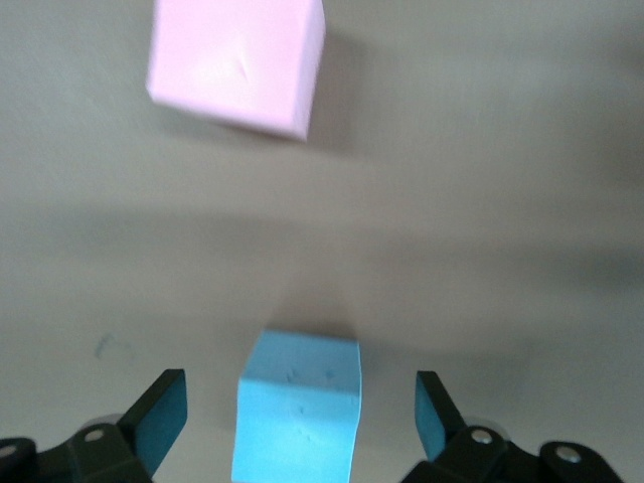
Query: how far the light blue block at column 300, row 382 from gripper fingers
[A] 6.3cm
[B] 13.9cm
[C] 2.9cm
[D] 30.4cm
Result: C
Query: Give me the depth of the pink block at column 235, row 62.
[A] 31.0cm
[B] 15.7cm
Result: B
Query: Which way to the pink block at column 235, row 62 from the tool tip, left or right?
[A] left
[B] right
Result: A
Query: up or down, gripper frame, gripper line to the pink block at column 235, row 62, how far
[A] up 13.6cm
[B] down 13.6cm
Result: A
